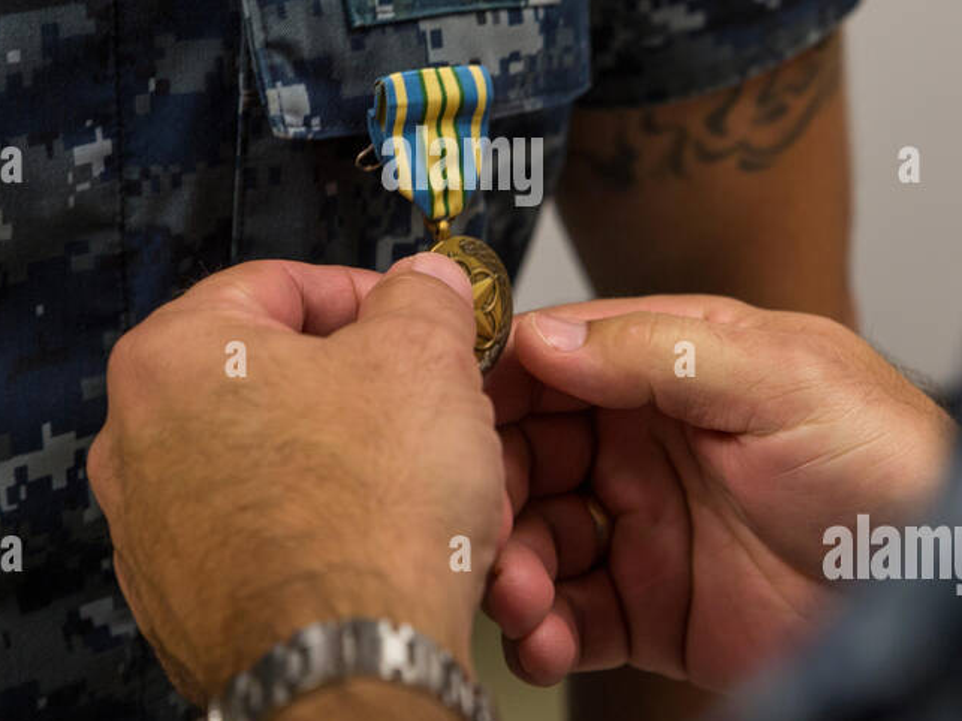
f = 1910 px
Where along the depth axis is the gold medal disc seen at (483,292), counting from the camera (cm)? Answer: 50.6
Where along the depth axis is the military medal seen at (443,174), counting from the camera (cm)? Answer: 55.4
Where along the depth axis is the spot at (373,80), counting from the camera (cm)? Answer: 54.3
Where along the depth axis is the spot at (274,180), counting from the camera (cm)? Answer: 54.1
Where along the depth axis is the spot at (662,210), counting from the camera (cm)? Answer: 67.4
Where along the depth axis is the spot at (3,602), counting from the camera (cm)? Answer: 53.4
